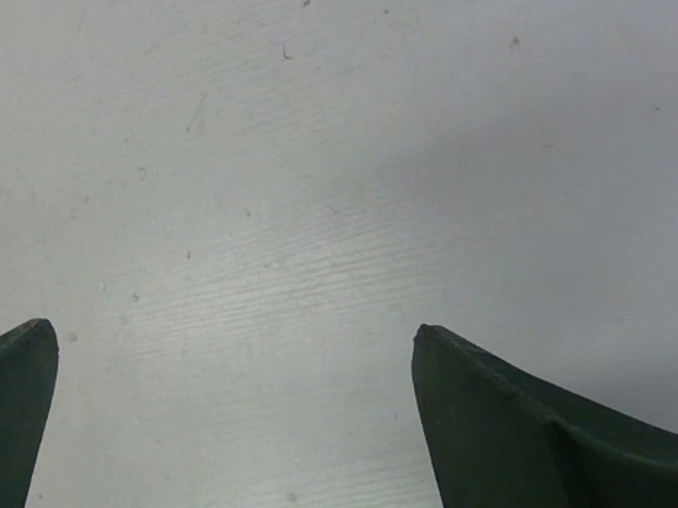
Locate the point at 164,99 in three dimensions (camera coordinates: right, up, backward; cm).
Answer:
(-9.7, 8.6, -33.9)

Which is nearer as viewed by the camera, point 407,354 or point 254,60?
point 407,354

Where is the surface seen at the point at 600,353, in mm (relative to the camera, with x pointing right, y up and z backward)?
(111, -43, -289)

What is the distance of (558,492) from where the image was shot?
8.6 centimetres

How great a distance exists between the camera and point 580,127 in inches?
11.88

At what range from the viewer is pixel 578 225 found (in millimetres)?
297

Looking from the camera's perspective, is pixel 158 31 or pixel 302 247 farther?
pixel 158 31

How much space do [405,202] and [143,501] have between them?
20.3 cm

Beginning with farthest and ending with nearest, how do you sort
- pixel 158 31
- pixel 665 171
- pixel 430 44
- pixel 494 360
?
pixel 158 31, pixel 430 44, pixel 665 171, pixel 494 360

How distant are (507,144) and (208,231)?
5.98 inches

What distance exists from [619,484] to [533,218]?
0.778 feet

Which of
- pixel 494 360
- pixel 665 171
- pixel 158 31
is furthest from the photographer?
pixel 158 31

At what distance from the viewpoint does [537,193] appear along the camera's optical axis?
0.988 ft

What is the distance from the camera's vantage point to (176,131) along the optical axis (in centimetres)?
33.6

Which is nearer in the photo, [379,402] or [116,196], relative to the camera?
[379,402]

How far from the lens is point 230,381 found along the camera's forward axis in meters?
0.315

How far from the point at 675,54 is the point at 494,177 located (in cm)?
9.2

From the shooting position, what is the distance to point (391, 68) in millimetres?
320

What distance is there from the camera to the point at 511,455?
0.100 meters

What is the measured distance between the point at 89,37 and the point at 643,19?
0.286m

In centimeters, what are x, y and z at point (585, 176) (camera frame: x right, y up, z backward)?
(10.8, 3.5, -29.9)

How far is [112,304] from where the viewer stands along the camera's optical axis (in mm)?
331

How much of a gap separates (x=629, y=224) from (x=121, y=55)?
0.274 m
